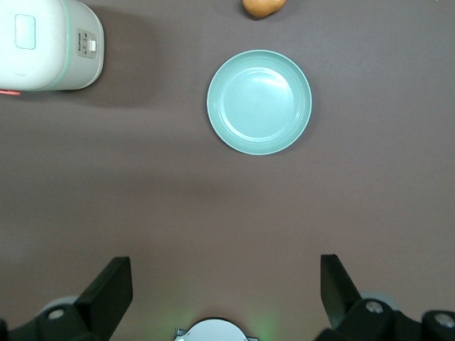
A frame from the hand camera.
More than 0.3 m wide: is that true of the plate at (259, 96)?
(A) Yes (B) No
B
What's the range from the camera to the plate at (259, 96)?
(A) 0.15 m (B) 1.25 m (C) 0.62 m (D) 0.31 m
C
